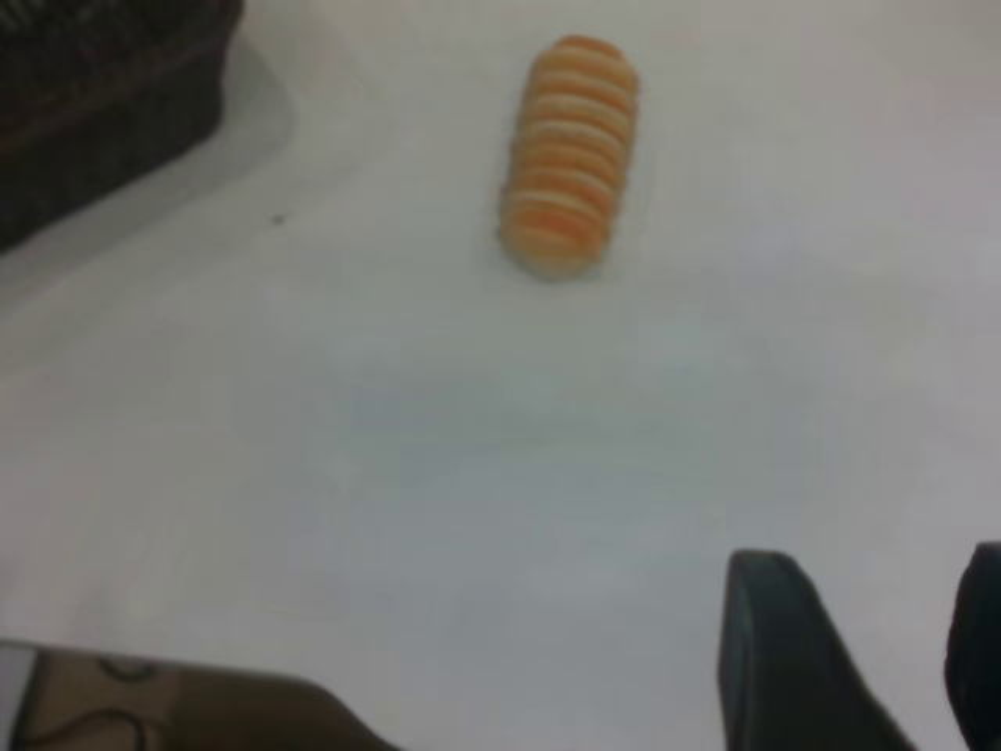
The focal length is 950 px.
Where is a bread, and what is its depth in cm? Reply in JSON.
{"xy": [570, 152], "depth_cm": 49.2}
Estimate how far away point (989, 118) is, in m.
0.529
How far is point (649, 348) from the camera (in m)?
0.481
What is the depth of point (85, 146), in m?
0.487
